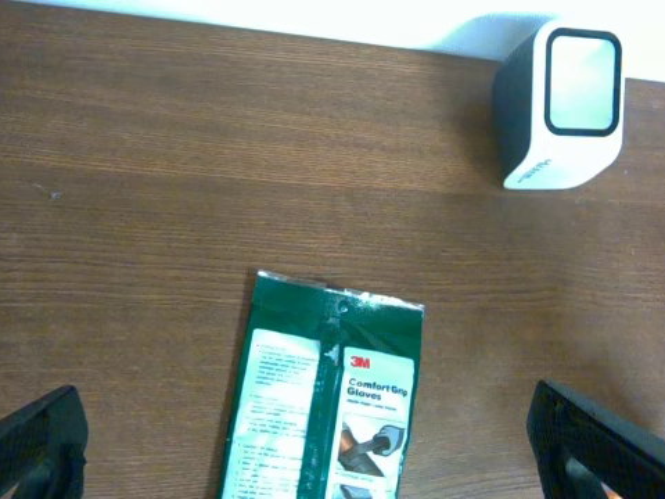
Q1. What's the camera depth reading for the packet at pixel (x=329, y=369)? No need to be exact.
A1. 0.34 metres

Q2. Say whether the arm needs to shift left or right to align with the packet at pixel (x=329, y=369).
A2. right

